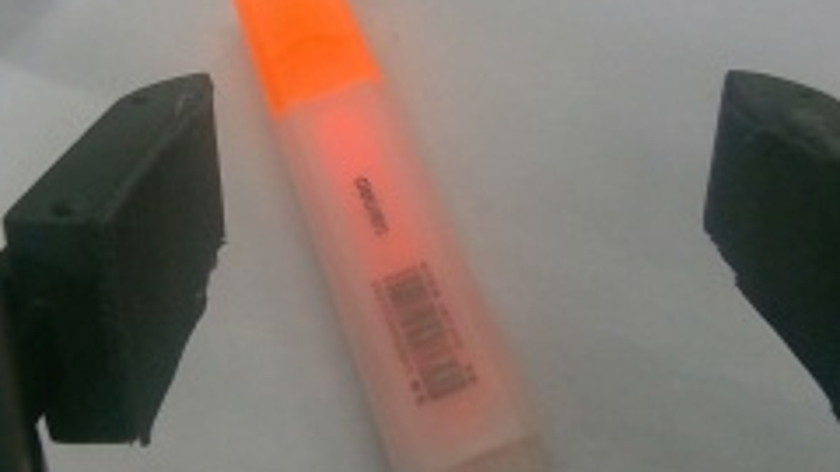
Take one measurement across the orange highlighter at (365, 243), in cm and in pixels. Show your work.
Real size ≈ 2.3 cm
Endpoints: (319, 260), (438, 219)
Size in the image = sqrt((438 - 319)^2 + (260 - 219)^2) = 126 px
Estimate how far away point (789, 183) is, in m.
0.083
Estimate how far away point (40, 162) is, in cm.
16.8
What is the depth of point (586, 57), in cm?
17.7
